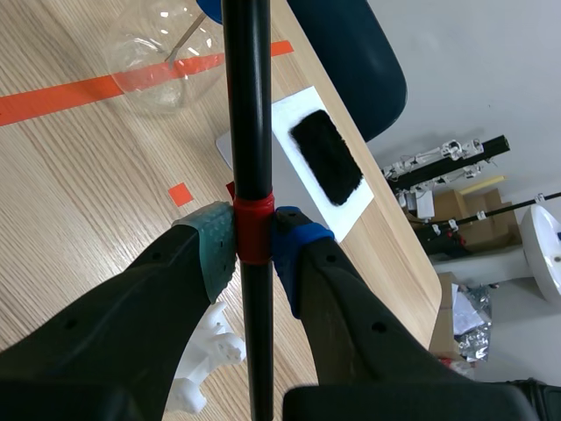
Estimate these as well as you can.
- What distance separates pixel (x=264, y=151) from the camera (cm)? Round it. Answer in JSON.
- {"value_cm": 11}
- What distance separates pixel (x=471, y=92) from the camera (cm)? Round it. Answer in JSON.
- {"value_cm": 147}
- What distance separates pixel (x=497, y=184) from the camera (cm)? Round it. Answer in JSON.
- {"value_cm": 216}
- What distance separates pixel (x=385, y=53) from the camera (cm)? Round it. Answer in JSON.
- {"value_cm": 64}
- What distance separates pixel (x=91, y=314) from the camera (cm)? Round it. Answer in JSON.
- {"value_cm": 6}
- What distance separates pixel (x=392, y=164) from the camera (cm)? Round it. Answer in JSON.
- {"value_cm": 201}
